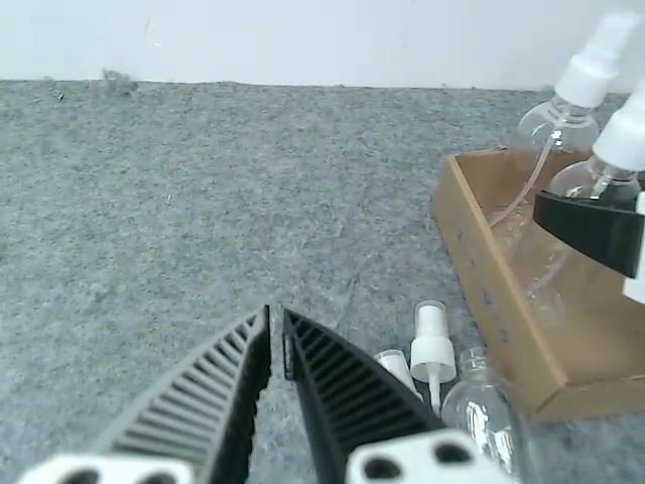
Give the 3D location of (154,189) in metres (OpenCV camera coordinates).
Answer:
(-0.148, -0.050, 0.403)

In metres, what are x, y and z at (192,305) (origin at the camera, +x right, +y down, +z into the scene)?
(-0.096, 0.044, 0.339)

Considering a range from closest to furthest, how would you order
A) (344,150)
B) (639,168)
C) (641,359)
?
(639,168)
(641,359)
(344,150)

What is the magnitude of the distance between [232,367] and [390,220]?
0.966 feet

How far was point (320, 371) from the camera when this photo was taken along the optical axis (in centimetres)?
10.5

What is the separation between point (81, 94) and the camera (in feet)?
1.602

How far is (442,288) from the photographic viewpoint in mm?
346

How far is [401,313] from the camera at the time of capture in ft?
1.101

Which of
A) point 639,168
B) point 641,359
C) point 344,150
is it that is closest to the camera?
point 639,168

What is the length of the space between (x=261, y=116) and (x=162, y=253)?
18.3 cm

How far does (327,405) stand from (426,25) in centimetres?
48.0

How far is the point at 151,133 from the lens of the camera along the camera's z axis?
447mm

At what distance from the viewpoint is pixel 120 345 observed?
0.319m

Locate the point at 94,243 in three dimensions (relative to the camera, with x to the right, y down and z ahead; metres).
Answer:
(-0.185, -0.002, 0.370)

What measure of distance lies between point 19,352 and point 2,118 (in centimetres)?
28.7

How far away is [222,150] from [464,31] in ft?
0.935

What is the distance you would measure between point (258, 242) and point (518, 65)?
1.185ft

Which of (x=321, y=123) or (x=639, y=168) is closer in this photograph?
(x=639, y=168)

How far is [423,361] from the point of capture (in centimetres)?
28.1

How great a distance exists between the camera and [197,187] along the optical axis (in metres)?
0.404

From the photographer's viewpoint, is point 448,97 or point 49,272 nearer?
point 49,272

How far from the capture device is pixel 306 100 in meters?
0.482

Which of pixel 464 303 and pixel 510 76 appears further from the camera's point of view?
pixel 510 76
